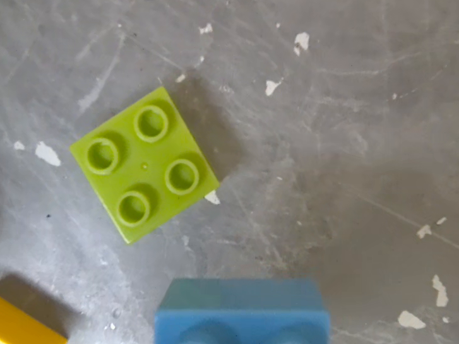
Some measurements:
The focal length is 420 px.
Is the square lime-green brick at <146, 168> less or more of a hazard to an arm working on the right side of the view than to one on the left? -> Less
If this photo were mirrored by mistake, on which side of the blue brick at <239, 334> would the square lime-green brick at <146, 168> appear, right or left? -> Right
Suppose a depth sensor read the blue brick at <239, 334> as exactly as far away as the square lime-green brick at <146, 168>, and the reading for the square lime-green brick at <146, 168> was accurate. Was the reading for the blue brick at <239, 334> too low or too high? -> Too high
In a depth map where nearer surfaces are rendered brighter, which of the square lime-green brick at <146, 168> or the blue brick at <239, 334> would appear darker? -> The square lime-green brick
